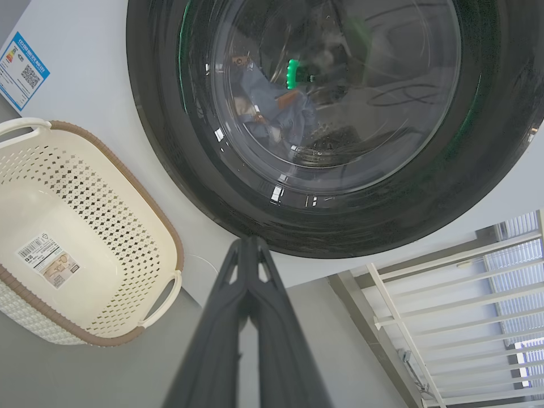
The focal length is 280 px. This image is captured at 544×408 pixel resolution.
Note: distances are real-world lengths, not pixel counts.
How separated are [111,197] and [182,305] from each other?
27.8 cm

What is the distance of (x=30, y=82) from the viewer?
372mm

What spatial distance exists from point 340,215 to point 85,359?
42.8 cm

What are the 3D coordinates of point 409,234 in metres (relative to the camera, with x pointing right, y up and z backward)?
(0.182, -0.040, -0.375)

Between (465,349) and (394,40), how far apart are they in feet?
5.697

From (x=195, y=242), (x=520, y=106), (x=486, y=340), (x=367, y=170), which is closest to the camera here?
(x=520, y=106)

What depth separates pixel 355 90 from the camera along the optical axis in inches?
13.39

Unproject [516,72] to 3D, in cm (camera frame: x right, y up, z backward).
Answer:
(23.6, 12.7, -26.5)

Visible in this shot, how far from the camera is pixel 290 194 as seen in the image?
0.397 meters

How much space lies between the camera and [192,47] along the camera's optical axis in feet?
1.025

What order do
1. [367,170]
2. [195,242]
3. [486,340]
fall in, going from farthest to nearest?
[486,340] > [195,242] > [367,170]

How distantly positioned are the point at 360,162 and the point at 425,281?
133.5 cm

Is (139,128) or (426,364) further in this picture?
(426,364)

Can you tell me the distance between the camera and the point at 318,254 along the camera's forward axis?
42.1 cm

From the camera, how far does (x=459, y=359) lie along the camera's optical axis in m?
1.460

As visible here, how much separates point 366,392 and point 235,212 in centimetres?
133.8

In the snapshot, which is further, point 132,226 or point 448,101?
point 132,226

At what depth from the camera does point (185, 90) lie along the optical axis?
0.329 metres

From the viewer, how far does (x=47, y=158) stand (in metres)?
0.382

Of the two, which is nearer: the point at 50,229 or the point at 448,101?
the point at 448,101

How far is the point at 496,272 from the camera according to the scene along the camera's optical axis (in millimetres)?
1265

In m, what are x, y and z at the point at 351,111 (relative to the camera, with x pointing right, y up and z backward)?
(0.101, 0.119, -0.354)

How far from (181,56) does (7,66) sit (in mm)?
295
